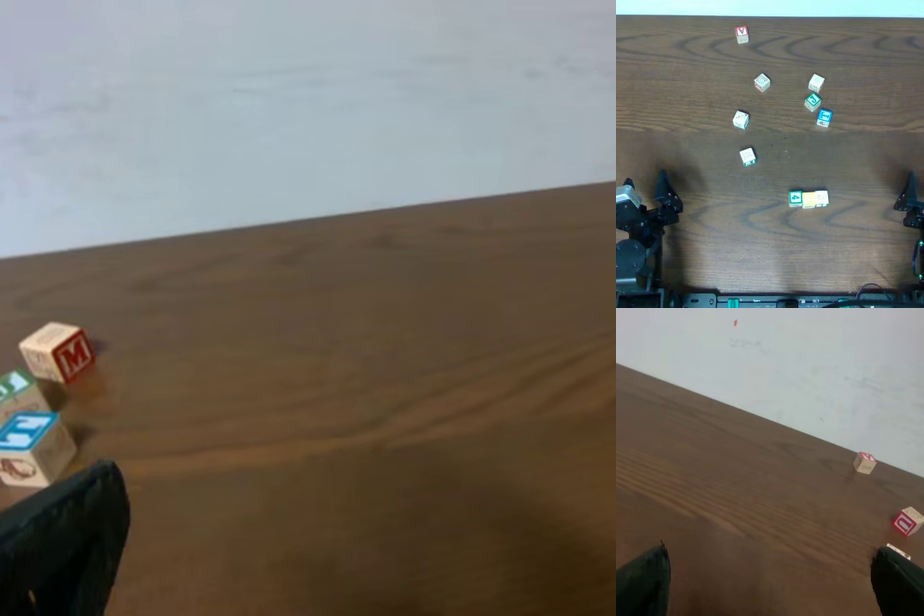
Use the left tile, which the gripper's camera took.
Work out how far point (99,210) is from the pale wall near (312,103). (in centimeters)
24.1 centimeters
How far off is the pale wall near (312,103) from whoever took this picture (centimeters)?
55.2 centimeters
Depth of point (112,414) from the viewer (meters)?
0.395 meters
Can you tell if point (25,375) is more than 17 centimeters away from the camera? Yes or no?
yes
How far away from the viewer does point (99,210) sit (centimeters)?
59.9 centimeters
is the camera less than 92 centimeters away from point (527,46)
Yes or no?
yes
